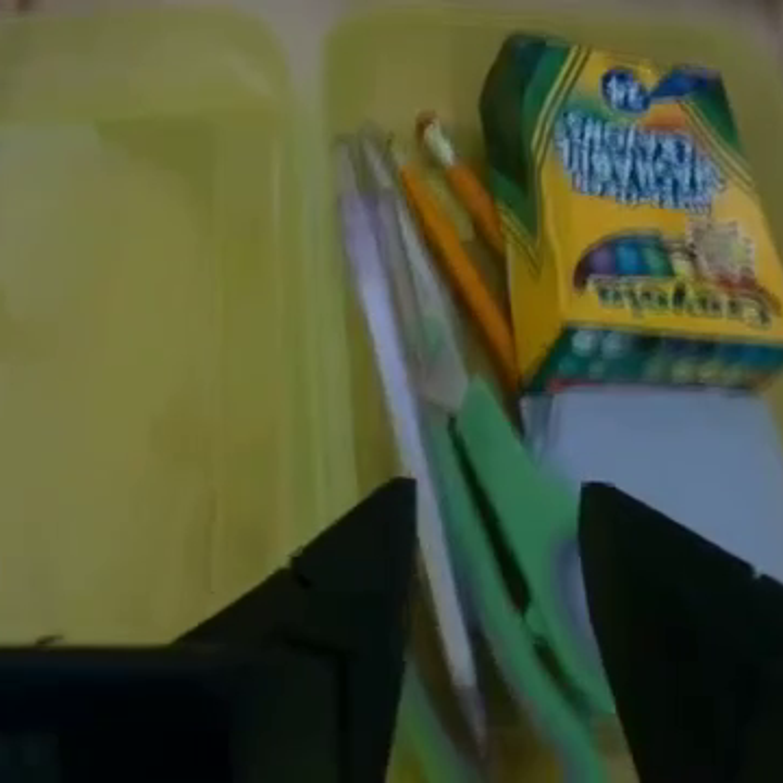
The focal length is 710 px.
Given the crayon box near (649, 207), is the orange pencil near (455, 255) left or right of it in the image?
=> Left
Are the fingertips left or right of the pinkish pen near (381, 307) from this viewpoint?
=> Right
Going straight, would the gripper go more than 1 cm wide of the green-handled scissors near (507, 523)? True or false?
=> True
quick one: in the image, would the orange pencil near (455, 255) go down or up to get to the green-handled scissors near (507, 523)?
=> Down
